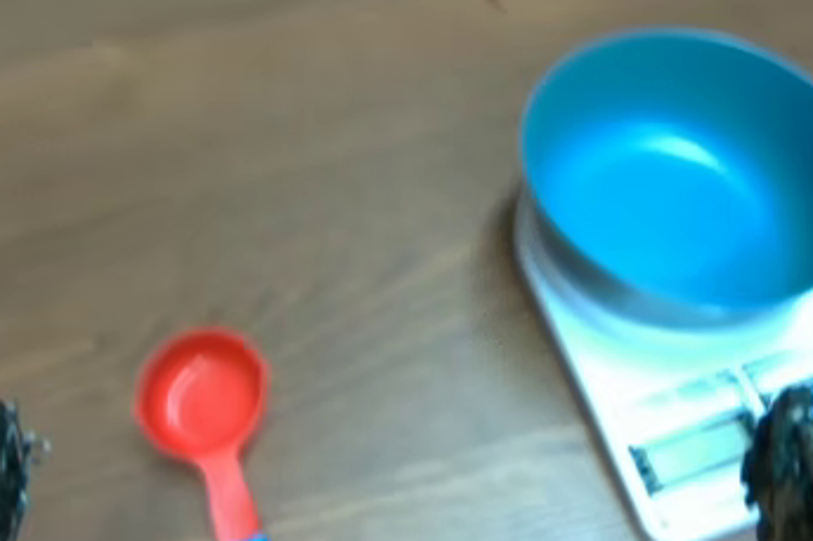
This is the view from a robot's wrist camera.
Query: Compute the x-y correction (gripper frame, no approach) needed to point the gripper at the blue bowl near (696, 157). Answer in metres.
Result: Shift 0.17 m right and 0.11 m down.
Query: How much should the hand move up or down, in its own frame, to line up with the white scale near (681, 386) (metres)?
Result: It's 0.19 m down.
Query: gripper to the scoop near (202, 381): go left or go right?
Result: Confirmed: left.
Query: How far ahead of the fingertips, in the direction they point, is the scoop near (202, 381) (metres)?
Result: Roughly 0.24 m.
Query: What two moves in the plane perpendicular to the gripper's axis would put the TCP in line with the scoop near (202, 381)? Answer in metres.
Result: It's 0.10 m left and 0.20 m down.
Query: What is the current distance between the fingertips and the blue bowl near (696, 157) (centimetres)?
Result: It's 39 cm.
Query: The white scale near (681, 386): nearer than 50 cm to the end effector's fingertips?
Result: Yes
